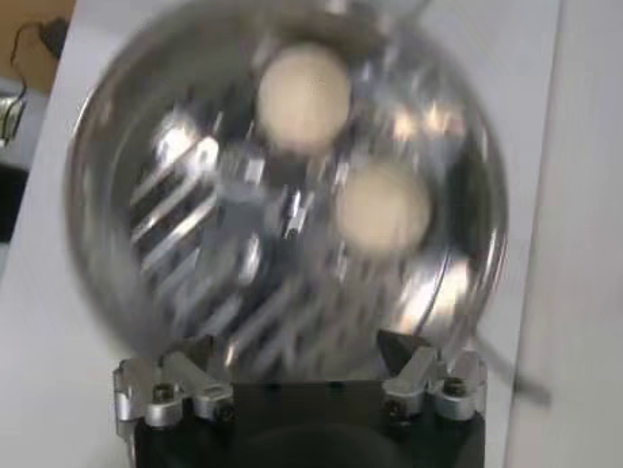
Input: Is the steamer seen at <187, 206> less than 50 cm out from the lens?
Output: Yes.
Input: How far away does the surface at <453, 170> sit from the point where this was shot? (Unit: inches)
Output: Its depth is about 13.3 in.
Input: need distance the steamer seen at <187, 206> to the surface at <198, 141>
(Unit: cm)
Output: Roughly 5.3 cm in a straight line.
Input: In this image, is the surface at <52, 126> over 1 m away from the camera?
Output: No.
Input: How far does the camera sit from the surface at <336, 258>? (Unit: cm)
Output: That's 36.1 cm.
